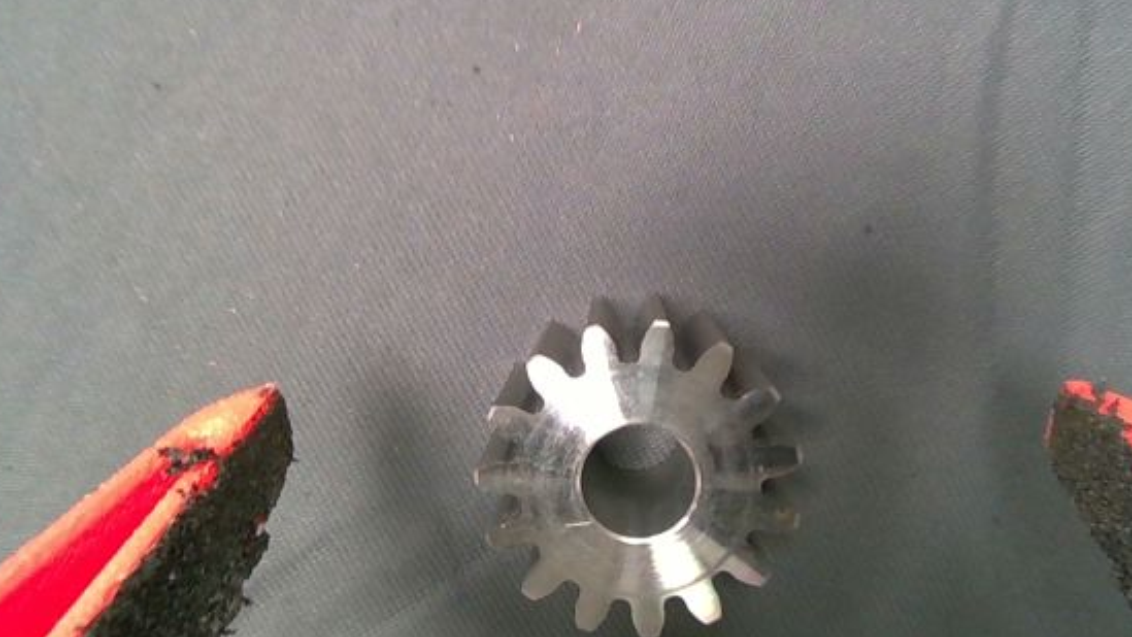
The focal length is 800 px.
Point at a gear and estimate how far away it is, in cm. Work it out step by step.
Pixel: (629, 468)
Edge pixels: (504, 391), (752, 535)
Apparent size = √((752 − 504)² + (535 − 391)²) = 287 px
True size ≈ 3.9 cm
Depth = focal length × true size ÷ apparent size = 800 × 3.9 ÷ 287 = 10.9 cm
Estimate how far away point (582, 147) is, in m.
0.12
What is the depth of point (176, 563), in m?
0.07
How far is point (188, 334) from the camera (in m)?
0.12
